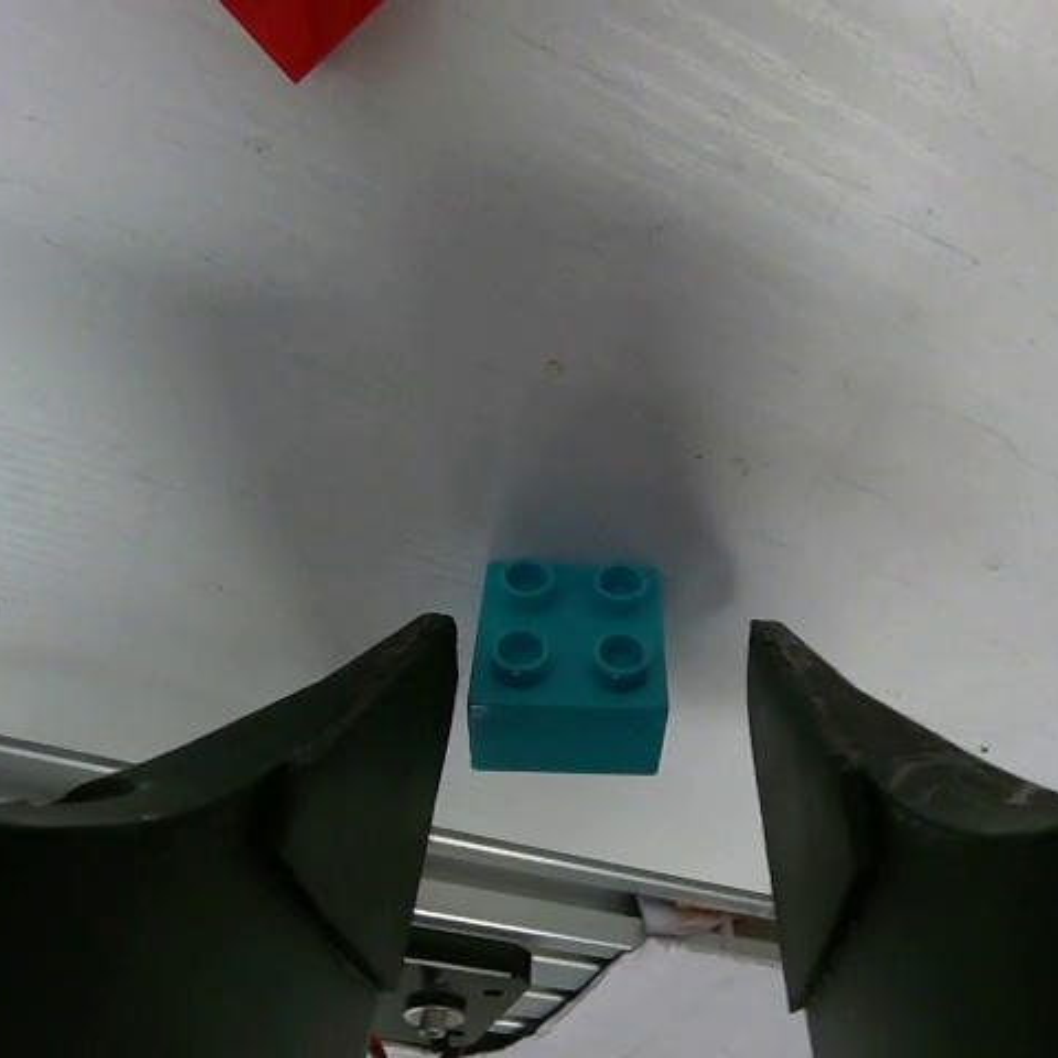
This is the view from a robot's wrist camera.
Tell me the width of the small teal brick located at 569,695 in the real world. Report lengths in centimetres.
3.1 cm

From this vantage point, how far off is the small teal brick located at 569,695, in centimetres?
13.7 cm

